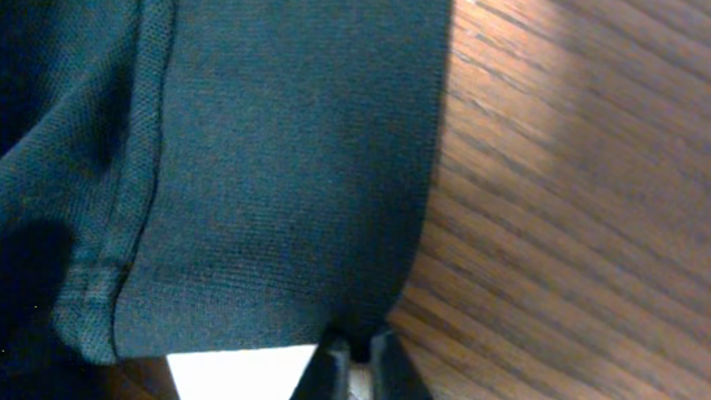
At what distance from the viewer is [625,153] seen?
3.63 inches

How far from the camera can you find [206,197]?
102 millimetres

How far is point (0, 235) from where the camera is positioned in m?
0.099

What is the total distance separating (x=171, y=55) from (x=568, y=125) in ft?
0.307

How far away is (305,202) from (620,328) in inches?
3.06

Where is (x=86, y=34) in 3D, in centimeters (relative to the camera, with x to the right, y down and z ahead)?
(-6.6, -4.1, 10.4)

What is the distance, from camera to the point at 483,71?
0.093 m

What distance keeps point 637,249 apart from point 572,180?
2.1cm

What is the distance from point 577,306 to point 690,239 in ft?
0.094

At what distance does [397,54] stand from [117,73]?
6.7 centimetres

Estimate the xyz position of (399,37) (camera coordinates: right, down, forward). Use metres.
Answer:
(0.010, -0.037, 0.095)

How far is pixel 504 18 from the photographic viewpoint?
92 mm

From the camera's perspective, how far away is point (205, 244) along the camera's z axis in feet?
0.331

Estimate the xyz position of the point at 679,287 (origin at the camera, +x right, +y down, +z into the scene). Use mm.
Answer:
(73, 20, 94)

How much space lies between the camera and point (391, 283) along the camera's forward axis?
0.323 feet

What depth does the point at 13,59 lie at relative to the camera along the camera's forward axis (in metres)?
0.103

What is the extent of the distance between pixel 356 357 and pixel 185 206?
5.5 cm

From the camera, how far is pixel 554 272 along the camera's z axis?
95 mm
